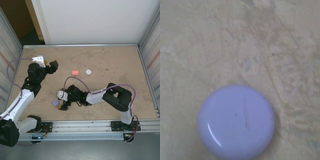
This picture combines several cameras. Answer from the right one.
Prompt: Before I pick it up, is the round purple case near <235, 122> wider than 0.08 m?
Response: Nope

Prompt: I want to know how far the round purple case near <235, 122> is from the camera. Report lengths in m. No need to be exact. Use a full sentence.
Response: Relative to the camera, the round purple case near <235, 122> sits at a depth of 0.13 m.

